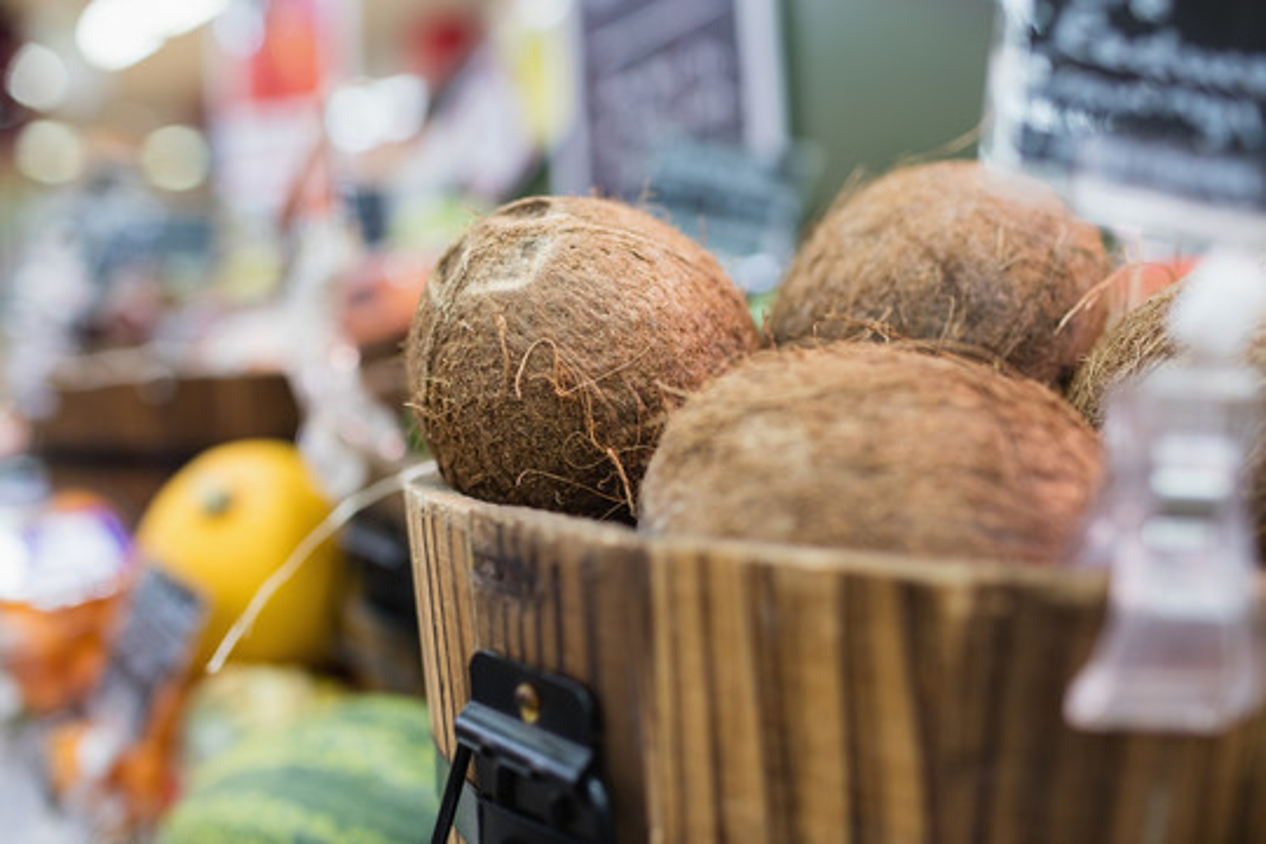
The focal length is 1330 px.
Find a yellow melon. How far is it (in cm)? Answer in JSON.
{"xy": [247, 547], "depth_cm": 82.6}
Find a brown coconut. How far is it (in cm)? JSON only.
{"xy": [875, 455], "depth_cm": 37.3}
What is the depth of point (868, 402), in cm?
38.1
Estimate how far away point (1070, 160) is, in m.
0.771
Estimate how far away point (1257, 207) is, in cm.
76.6
